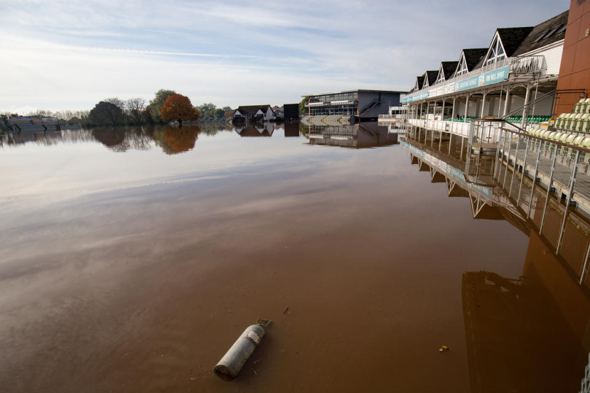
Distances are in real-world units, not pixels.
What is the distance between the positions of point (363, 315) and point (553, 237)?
4960 millimetres

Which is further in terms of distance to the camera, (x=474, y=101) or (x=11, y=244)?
(x=474, y=101)

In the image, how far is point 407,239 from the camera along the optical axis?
6.33 m

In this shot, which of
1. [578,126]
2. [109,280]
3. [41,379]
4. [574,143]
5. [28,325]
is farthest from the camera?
[578,126]

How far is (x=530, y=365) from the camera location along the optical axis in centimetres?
323

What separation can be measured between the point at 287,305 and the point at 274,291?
40 centimetres

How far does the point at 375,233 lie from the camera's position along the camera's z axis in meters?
6.65

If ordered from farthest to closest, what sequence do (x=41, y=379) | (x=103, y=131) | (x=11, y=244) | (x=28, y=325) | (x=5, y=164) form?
(x=103, y=131) > (x=5, y=164) > (x=11, y=244) > (x=28, y=325) > (x=41, y=379)

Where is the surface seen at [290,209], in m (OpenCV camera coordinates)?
(-0.14, 0.38, 8.52)

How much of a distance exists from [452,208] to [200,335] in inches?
293

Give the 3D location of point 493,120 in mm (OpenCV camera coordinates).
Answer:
(10067, -3874, 14297)

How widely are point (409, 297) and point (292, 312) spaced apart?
185 cm

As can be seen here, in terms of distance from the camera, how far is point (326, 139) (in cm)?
2983

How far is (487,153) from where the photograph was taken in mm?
15812

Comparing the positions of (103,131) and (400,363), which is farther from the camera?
(103,131)

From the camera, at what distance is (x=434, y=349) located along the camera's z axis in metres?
3.51

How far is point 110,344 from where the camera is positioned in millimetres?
3807

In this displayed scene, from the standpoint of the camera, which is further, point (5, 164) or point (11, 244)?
point (5, 164)

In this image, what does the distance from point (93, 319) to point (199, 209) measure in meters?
4.72

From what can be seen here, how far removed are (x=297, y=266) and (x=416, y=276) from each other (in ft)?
7.02

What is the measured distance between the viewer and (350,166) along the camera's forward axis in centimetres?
1500

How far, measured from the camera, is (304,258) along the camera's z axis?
5672 millimetres

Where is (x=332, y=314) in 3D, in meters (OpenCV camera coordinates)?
(0.56, 1.74, 4.18)
